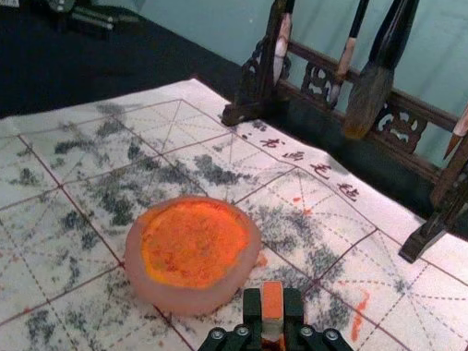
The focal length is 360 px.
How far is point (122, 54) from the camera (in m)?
0.574
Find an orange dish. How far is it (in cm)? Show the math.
Position in the image: (192, 249)
Edge pixels: (134, 223), (243, 282)
Size in the image = sqrt((243 - 134)^2 + (282 - 223)^2) = 124 px
Physical size ≈ 9.1 cm
Distance from the camera = focal length * physical size / size in the image = 360 * 9.1 / 124 = 26.4 cm
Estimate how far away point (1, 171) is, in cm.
31.3
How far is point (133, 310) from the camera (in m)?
0.232
